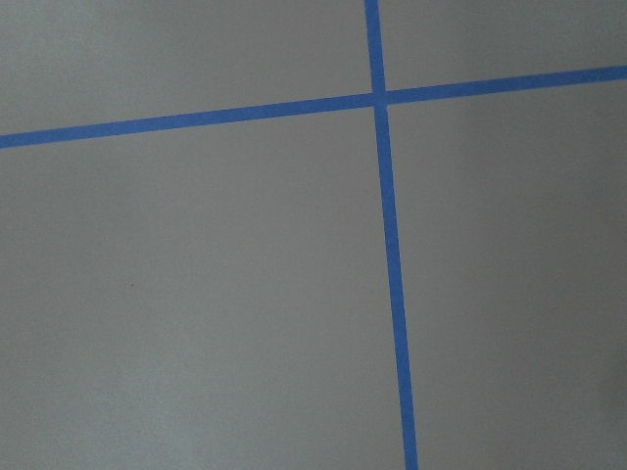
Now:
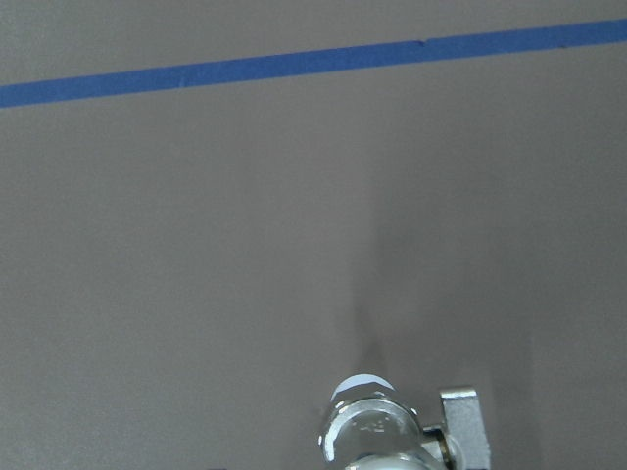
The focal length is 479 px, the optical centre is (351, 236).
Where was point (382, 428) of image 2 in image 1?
out of view
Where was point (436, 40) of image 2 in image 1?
out of view
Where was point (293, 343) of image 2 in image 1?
out of view
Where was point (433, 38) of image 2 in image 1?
out of view
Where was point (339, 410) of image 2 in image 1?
out of view
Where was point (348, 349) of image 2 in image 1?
out of view
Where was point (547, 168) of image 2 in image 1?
out of view
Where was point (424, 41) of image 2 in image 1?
out of view
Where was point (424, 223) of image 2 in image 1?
out of view
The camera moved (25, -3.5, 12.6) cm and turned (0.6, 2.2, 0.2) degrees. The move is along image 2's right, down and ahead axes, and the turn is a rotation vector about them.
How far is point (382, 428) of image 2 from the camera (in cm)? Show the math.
Match in image 1: out of view, so can't triangulate
Depth ≈ 17.9 cm
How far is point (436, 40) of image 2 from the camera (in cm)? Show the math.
Match in image 1: out of view, so can't triangulate
Depth ≈ 22.5 cm
